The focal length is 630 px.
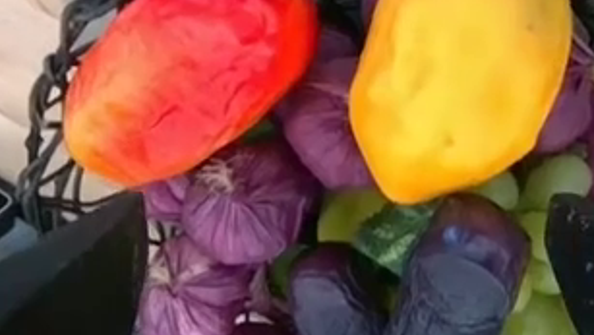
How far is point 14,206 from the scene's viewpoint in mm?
445

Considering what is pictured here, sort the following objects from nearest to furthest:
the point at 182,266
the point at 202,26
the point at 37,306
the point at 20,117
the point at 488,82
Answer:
the point at 37,306 → the point at 488,82 → the point at 202,26 → the point at 182,266 → the point at 20,117

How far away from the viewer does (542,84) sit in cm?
16.1

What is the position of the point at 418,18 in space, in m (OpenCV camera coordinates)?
(0.032, -0.039, 0.161)

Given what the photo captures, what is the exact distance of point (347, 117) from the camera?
0.207 meters

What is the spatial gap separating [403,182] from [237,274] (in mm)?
114

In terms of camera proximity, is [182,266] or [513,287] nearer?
[513,287]

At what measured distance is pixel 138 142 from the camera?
20.8 cm

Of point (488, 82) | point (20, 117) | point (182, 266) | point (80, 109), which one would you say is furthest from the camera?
point (20, 117)

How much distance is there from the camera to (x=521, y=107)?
0.162 metres

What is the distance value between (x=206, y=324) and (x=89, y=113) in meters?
0.106

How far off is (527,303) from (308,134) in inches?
3.88

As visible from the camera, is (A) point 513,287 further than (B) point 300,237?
No

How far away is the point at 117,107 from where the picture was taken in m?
0.203

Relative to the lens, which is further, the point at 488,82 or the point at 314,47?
the point at 314,47

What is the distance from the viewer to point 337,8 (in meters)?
0.275

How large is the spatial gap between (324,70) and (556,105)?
7.7 cm

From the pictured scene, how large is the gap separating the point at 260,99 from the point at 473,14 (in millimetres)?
72

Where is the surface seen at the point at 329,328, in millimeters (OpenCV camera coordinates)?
(12, 58, 234)

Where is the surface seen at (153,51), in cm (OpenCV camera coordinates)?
(-4.4, -3.6, 19.1)

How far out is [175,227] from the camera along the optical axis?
28.1cm

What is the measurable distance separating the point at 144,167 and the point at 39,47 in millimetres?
209

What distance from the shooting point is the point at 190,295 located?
0.266 meters
